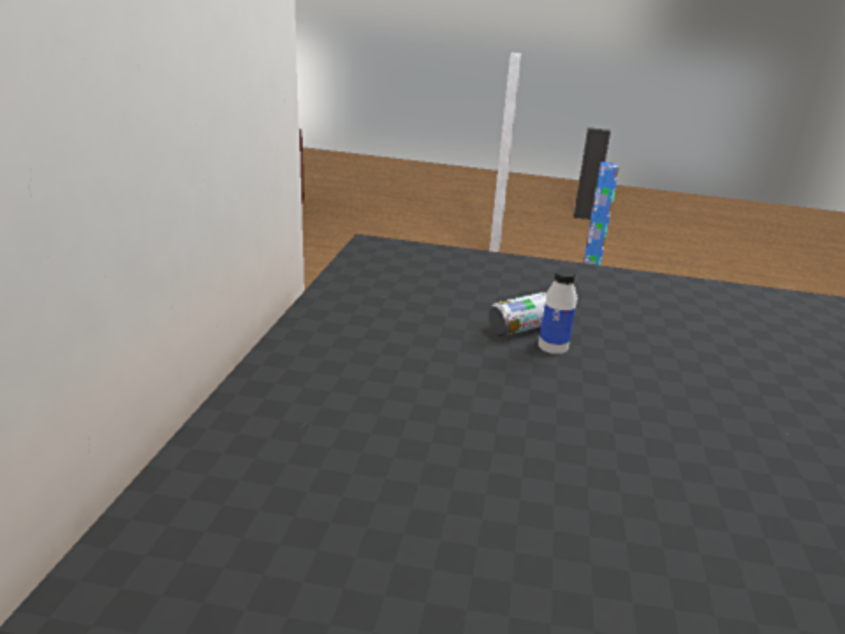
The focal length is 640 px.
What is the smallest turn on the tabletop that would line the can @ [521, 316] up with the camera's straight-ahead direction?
58°.
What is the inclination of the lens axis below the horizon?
27°.
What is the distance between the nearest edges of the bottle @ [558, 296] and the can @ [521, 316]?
1.8 centimetres.
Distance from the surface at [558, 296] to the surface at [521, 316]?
8.0 centimetres.
